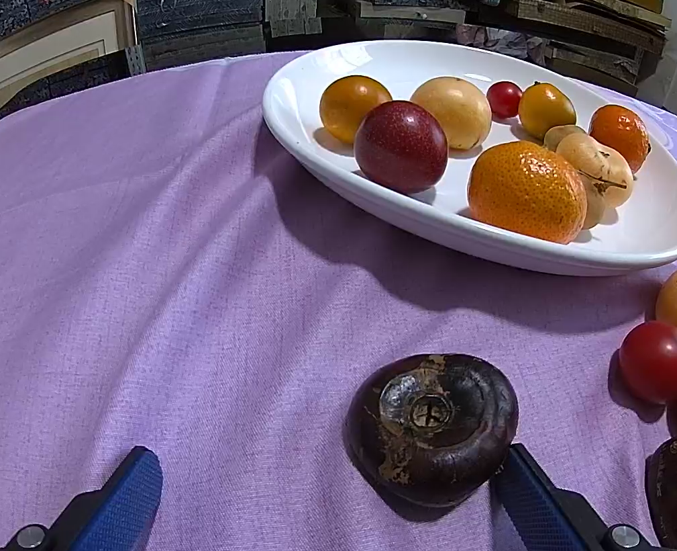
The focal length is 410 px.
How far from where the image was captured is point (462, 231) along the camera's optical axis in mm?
130

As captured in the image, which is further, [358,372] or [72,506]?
[358,372]

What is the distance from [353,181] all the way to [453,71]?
218mm

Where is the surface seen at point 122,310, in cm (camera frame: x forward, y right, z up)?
(14.5, -8.4, -1.2)

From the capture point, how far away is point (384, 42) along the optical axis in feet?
0.94

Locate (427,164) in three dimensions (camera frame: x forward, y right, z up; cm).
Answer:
(16.2, 3.6, 4.6)

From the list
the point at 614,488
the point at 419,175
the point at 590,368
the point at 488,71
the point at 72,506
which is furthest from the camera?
the point at 488,71

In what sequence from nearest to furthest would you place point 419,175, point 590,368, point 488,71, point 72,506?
point 72,506
point 590,368
point 419,175
point 488,71

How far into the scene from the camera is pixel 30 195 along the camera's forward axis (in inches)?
8.41

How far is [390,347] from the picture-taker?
0.443 ft

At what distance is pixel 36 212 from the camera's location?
0.20 m

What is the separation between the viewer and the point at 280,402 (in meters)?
0.12

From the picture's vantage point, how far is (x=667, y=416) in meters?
0.12

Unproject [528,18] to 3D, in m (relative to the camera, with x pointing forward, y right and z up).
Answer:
(1.037, 0.603, 0.848)

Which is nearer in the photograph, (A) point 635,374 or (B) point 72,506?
(B) point 72,506

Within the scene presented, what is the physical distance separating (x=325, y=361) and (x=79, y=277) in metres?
0.12

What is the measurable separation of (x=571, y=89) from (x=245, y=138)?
0.826ft

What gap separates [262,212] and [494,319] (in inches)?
4.24

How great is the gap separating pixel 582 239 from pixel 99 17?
4.277 feet

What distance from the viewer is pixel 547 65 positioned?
1.19 meters

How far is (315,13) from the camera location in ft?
3.73

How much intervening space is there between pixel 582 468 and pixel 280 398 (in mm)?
101
